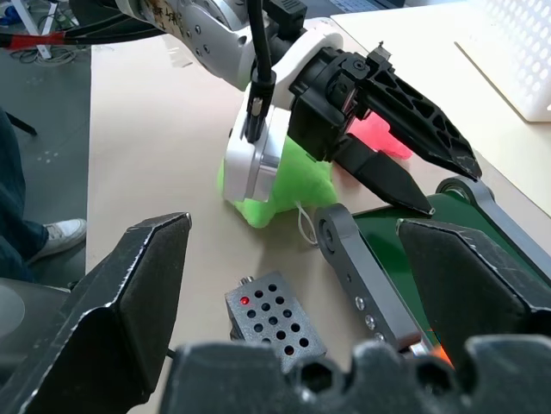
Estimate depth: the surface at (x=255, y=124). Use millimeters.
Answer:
152
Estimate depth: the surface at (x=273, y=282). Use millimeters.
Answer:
220
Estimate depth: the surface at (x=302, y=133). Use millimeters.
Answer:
204
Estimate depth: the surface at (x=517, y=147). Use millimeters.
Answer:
368
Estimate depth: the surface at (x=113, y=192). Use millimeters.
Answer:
307
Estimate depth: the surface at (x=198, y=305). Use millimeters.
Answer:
237
